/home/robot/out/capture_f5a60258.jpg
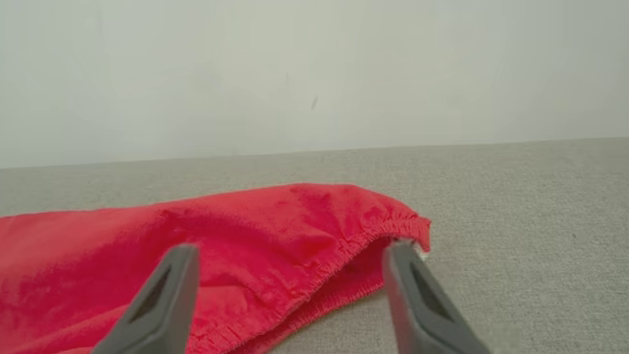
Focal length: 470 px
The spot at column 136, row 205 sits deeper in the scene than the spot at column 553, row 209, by 53 mm.
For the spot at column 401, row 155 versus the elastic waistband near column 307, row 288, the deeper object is the spot at column 401, row 155.
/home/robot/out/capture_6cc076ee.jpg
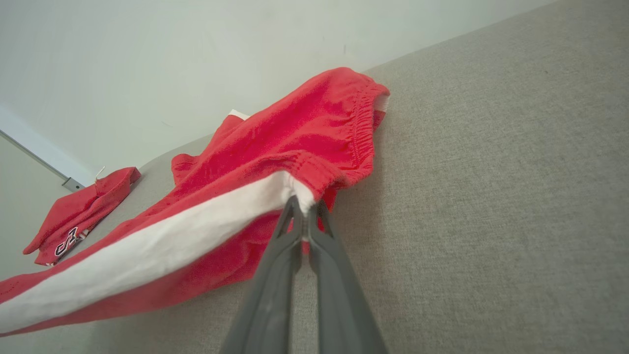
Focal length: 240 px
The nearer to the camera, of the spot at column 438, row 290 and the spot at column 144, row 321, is the spot at column 438, row 290.
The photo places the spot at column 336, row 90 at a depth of 214 mm.
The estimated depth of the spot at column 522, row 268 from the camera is 113 mm.
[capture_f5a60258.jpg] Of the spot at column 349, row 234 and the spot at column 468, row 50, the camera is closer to the spot at column 349, row 234.
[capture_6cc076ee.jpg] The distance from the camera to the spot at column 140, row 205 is 372 mm.
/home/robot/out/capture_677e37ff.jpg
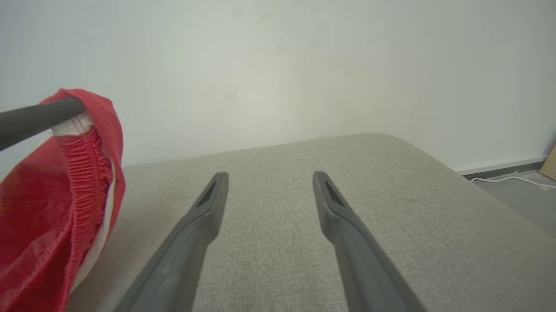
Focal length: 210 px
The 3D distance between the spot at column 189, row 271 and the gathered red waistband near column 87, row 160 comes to 124 mm.
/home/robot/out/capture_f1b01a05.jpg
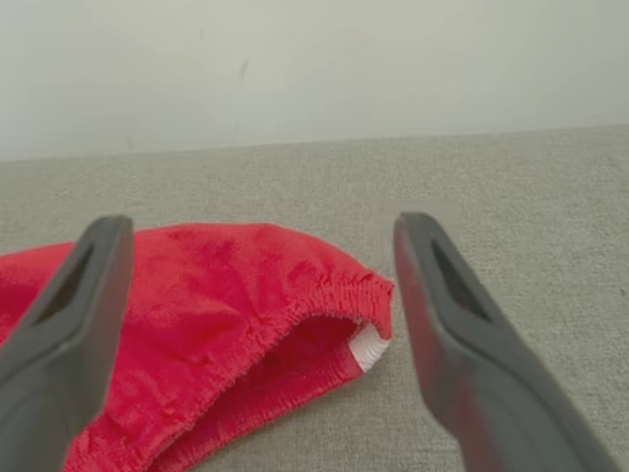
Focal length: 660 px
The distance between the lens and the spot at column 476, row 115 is 576 mm.
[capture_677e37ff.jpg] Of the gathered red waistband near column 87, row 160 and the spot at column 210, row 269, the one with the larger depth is the spot at column 210, row 269.
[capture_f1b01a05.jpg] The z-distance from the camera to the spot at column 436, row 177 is 379 mm.
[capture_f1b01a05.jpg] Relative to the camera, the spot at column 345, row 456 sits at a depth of 231 mm.
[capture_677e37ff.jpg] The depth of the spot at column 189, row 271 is 65 mm.
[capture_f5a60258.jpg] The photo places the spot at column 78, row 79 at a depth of 631 mm.
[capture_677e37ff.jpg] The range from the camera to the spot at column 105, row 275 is 200 mm.
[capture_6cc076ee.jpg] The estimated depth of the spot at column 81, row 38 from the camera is 566 mm.
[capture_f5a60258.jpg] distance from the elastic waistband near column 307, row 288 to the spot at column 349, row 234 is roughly 40 mm
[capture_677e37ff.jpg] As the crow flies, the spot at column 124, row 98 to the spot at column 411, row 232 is 612 mm.
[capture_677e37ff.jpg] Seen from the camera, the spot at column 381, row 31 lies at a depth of 492 mm.
